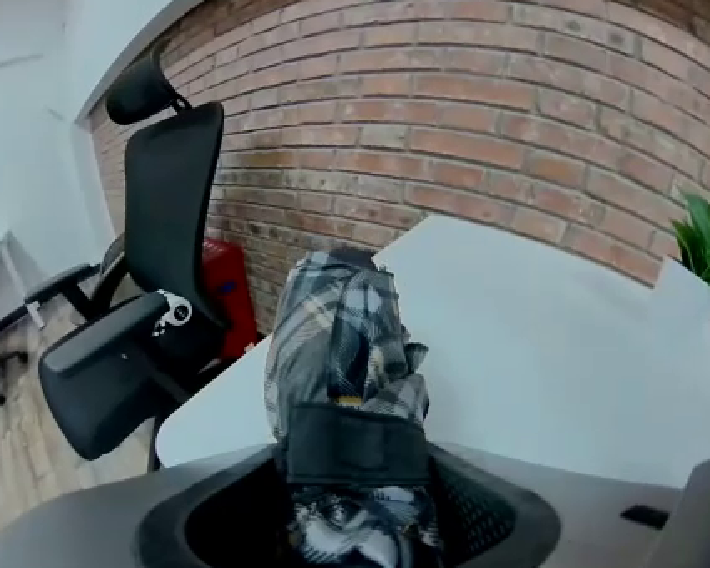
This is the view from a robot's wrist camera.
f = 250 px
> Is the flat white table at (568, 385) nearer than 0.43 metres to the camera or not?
yes
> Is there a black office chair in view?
yes
